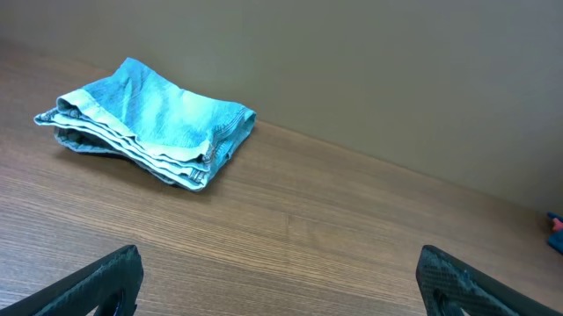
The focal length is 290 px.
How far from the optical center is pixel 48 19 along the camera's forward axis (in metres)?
0.517

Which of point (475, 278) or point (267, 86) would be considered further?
point (267, 86)

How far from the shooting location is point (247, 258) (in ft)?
1.007

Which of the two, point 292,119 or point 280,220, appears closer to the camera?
point 280,220

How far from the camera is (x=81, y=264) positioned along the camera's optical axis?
0.791ft

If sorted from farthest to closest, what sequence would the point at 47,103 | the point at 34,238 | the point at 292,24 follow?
the point at 292,24, the point at 47,103, the point at 34,238

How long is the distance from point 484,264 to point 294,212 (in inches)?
12.86

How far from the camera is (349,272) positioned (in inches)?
13.40

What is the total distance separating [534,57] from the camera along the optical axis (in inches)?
20.71

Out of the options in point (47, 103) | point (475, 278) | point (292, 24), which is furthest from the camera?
point (292, 24)

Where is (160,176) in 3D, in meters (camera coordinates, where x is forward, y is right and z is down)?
(0.340, -0.146, 0.022)

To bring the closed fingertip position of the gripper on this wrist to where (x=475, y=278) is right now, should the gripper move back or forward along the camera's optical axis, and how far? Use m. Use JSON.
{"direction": "back", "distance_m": 0.026}

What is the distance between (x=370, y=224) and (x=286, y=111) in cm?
29.2

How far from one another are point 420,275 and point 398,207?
45.1 cm

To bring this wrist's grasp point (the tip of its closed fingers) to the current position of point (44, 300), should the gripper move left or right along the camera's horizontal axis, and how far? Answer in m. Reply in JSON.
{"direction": "left", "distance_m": 0.049}

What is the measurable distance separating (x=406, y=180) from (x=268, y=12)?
443 millimetres

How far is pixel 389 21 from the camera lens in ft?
1.644

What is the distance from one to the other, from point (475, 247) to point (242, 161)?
427 millimetres

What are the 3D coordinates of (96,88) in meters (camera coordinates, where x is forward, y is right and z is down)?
(0.371, -0.245, -0.093)

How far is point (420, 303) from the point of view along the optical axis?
1.110 ft

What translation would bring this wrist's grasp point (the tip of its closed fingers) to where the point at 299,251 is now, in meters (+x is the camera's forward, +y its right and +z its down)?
(0.246, 0.021, 0.077)

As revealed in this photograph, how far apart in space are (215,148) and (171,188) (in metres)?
0.081

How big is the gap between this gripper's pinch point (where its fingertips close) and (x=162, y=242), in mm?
233

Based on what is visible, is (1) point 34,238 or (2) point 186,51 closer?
(1) point 34,238

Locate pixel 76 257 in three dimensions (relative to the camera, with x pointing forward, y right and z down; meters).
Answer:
(0.245, -0.179, 0.086)

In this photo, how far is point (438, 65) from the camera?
0.540m

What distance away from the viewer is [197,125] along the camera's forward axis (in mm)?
460
